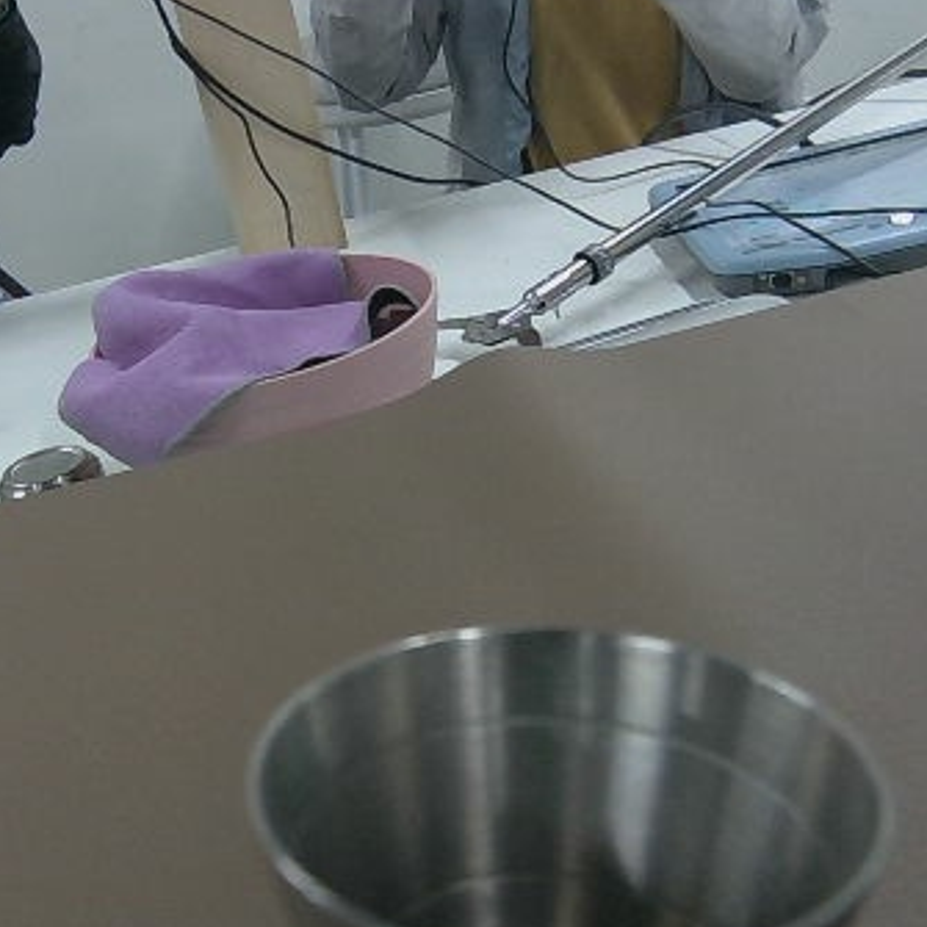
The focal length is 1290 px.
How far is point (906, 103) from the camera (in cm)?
112.8
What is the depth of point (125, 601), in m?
0.447
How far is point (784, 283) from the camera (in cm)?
83.7
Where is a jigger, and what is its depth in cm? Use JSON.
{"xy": [576, 861], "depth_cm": 21.7}
